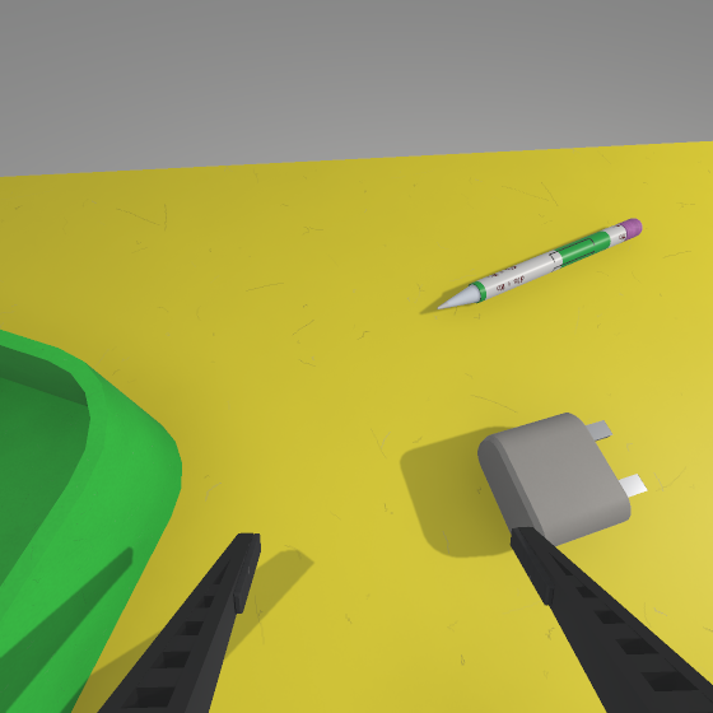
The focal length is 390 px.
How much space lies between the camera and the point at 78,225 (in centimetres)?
21.8

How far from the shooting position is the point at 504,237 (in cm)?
22.4

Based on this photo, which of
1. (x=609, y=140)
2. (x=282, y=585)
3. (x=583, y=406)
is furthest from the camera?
(x=609, y=140)

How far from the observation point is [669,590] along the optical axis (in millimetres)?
141

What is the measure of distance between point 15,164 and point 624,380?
6.498 feet

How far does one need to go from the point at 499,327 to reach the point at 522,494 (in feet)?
0.288

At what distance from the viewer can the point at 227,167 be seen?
0.246m

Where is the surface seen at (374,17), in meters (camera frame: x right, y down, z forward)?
(0.099, -1.823, 2.095)

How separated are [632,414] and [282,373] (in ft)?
0.518

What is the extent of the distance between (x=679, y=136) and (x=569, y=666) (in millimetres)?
2248

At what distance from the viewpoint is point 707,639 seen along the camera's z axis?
0.134 metres

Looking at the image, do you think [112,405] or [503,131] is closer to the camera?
[112,405]

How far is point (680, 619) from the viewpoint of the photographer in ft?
0.448

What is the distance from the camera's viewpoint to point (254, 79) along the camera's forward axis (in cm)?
175.6

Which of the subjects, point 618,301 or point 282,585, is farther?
point 618,301

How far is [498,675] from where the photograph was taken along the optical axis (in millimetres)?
127

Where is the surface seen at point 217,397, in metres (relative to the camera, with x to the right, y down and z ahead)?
(-0.061, 0.018, 0.171)

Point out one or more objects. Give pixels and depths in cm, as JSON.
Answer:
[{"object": "plug", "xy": [557, 478], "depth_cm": 13.5}, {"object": "pen", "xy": [545, 264], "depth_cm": 20.2}]
